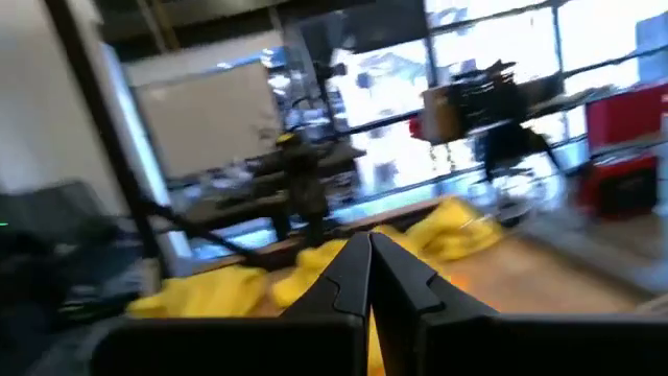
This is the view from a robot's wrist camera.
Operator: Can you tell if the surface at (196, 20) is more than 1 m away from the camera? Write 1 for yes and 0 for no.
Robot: 1
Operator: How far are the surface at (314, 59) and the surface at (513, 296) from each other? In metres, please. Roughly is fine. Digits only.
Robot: 3.0
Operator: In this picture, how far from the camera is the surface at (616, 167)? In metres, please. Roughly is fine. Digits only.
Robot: 2.2
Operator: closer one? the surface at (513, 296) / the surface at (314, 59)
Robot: surface at (513, 296)
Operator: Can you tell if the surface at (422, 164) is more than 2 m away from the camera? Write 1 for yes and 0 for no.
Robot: 1
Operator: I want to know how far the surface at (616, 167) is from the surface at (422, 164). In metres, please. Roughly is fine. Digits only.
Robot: 1.8
